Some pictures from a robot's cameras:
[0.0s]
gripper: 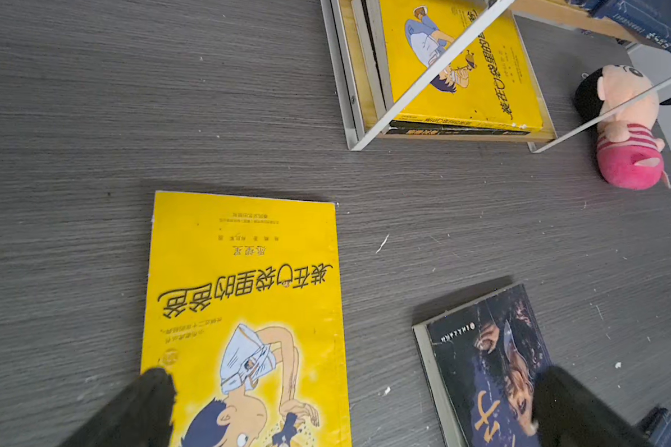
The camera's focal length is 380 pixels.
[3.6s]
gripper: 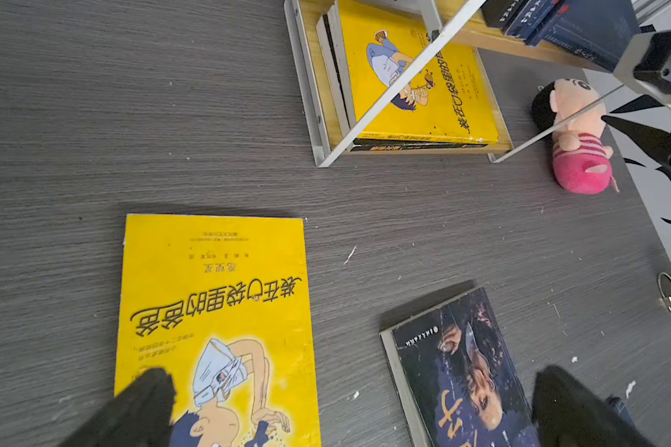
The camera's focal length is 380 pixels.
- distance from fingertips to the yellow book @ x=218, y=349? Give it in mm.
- 226 millimeters
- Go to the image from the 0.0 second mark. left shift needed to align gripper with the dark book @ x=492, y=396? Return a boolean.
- False
